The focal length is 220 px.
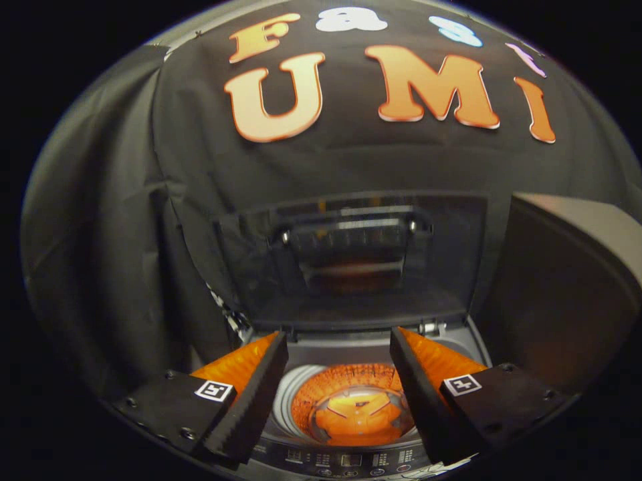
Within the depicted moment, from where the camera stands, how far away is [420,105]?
41.6 cm

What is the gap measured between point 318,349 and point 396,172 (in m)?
0.522

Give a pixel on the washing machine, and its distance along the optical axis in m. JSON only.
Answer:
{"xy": [364, 347], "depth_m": 0.306}

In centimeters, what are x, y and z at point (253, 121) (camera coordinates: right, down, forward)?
(-20.7, -40.2, 52.3)

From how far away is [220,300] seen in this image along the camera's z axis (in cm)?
76.5

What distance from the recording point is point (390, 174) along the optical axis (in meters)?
0.542

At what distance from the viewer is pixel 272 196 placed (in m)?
0.646

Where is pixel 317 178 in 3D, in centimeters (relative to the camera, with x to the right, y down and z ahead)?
(-1.2, -20.1, 58.9)

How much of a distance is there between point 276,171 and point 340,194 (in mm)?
205

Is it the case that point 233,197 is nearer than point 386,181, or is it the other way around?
point 386,181

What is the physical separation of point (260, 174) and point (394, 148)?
1.313 feet

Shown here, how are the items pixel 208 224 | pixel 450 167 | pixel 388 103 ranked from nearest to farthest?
1. pixel 388 103
2. pixel 450 167
3. pixel 208 224

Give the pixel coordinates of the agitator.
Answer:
(359, 413)

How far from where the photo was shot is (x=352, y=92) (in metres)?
0.437

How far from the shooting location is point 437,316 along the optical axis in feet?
0.958

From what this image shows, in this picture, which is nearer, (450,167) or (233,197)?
(450,167)

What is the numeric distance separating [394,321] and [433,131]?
54.3 centimetres

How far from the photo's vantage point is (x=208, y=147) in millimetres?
589

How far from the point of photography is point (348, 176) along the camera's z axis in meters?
0.569
